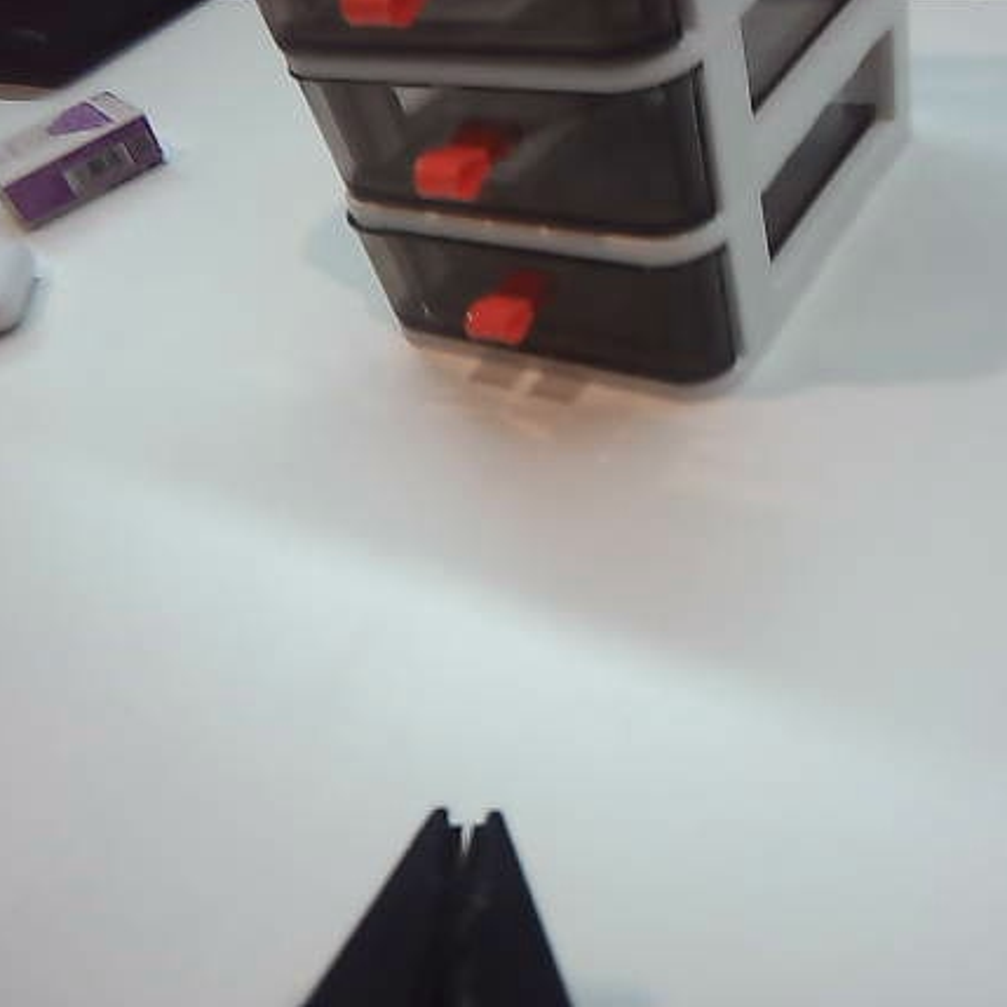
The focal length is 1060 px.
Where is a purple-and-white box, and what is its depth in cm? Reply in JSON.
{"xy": [71, 156], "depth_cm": 50.5}
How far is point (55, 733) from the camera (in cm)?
28.0
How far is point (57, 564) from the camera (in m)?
0.33
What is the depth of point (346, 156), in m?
0.32
